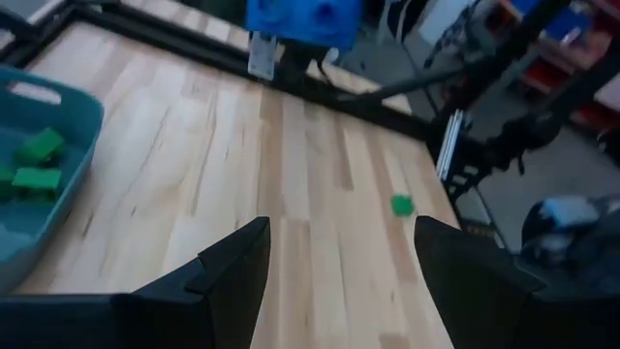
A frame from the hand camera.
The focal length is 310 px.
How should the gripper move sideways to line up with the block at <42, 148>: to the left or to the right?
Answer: left
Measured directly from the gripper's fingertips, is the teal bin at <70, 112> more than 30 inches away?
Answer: no
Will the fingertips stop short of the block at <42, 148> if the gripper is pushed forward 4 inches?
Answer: yes
